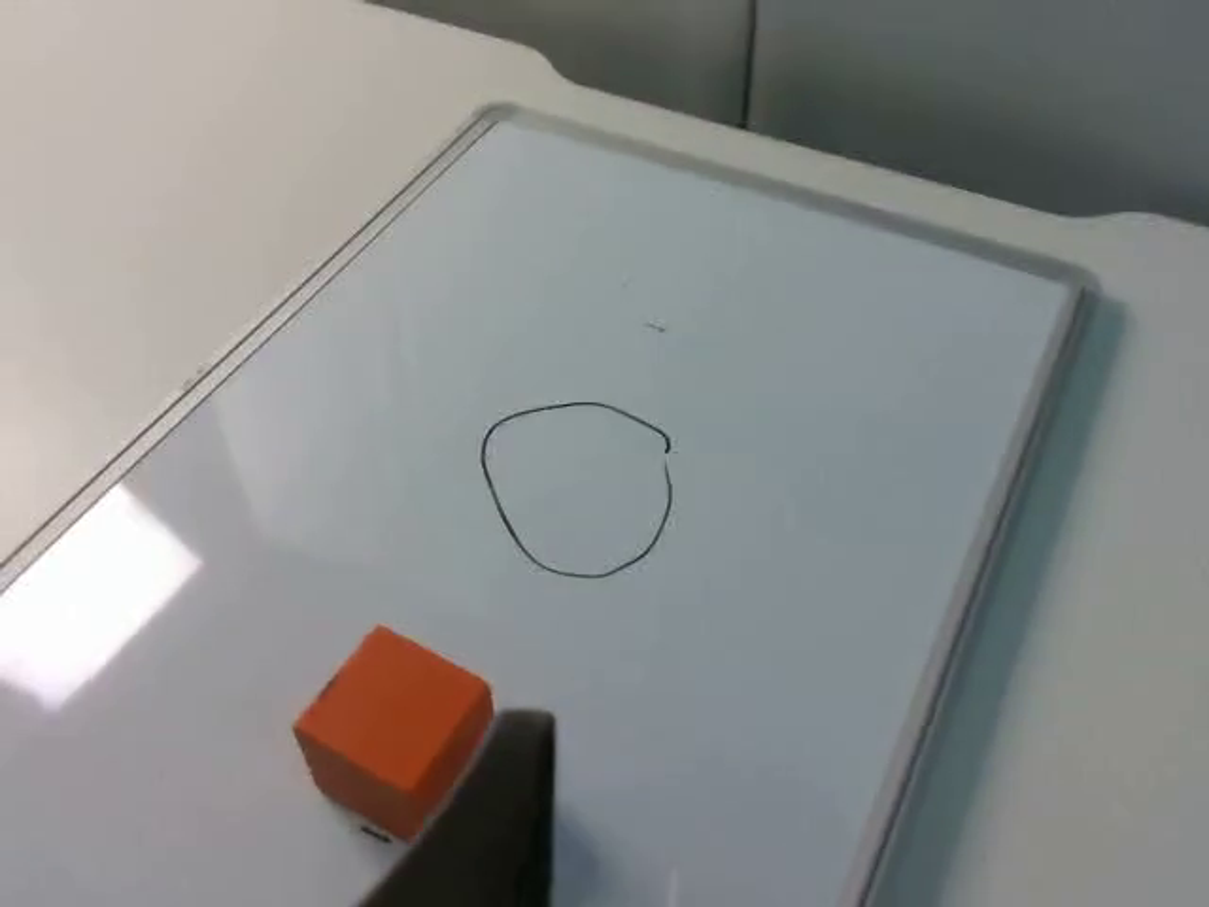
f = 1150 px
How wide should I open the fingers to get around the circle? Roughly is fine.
8 centimetres

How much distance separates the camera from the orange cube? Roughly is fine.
39 centimetres

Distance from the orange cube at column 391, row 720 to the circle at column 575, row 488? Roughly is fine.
17 centimetres

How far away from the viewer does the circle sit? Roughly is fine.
53 centimetres

